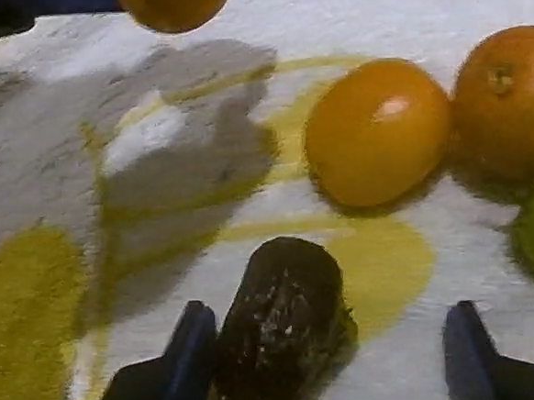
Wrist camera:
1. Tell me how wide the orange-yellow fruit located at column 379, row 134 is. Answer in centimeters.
4.2 centimetres.
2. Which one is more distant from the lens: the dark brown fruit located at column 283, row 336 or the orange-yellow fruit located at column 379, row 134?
The orange-yellow fruit.
